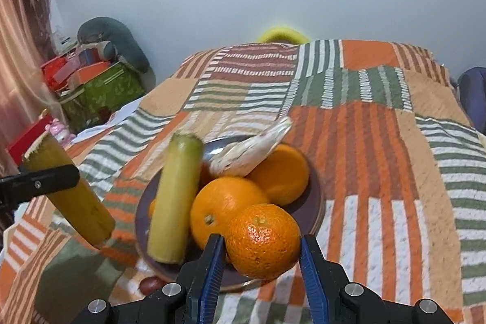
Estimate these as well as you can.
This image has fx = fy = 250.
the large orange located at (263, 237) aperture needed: 3cm
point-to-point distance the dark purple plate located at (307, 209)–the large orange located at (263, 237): 10cm
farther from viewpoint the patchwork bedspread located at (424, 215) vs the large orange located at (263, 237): The patchwork bedspread
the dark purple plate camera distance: 20cm
